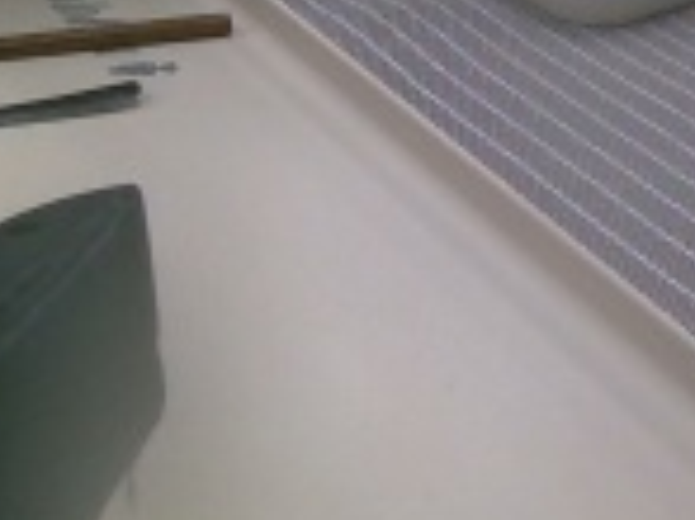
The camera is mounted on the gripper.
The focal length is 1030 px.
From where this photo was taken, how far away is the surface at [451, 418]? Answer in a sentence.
The surface at [451, 418] appears at a camera distance of 22.1 centimeters.
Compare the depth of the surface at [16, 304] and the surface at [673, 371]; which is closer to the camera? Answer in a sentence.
When the surface at [16, 304] and the surface at [673, 371] are compared by distance to the camera, the closer is the surface at [16, 304].
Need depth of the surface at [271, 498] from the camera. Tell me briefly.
The surface at [271, 498] sits 20.8 centimeters from the camera.
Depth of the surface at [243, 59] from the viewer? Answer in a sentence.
Looking through the camera, the surface at [243, 59] is about 33.5 centimeters away.
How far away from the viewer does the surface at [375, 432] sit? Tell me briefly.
The surface at [375, 432] is at a depth of 21.8 centimeters.
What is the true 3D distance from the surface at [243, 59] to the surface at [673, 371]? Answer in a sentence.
distance from the surface at [243, 59] to the surface at [673, 371] is roughly 17.7 centimeters
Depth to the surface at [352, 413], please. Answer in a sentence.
The surface at [352, 413] appears at a camera distance of 22.3 centimeters.
